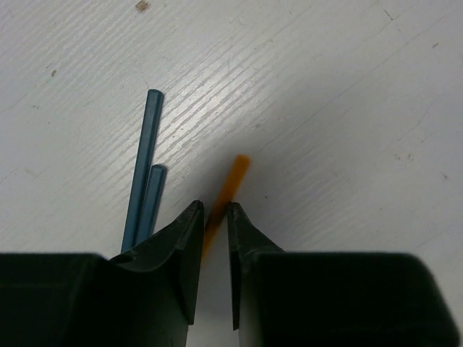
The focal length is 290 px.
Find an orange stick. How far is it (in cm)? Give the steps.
Pixel: (230, 181)
Opposite edges: (203, 246), (245, 155)
Size in the image = √((245 - 203)² + (246 - 155)²) = 100 px
True size ≈ 5.4 cm
Distance from the camera = focal length × true size / size in the image = 290 × 5.4 / 100 = 15.7 cm
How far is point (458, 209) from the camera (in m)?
0.153
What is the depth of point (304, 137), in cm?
14.6
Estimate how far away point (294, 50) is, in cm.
14.0
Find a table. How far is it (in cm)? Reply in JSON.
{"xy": [325, 87], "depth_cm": 14.3}
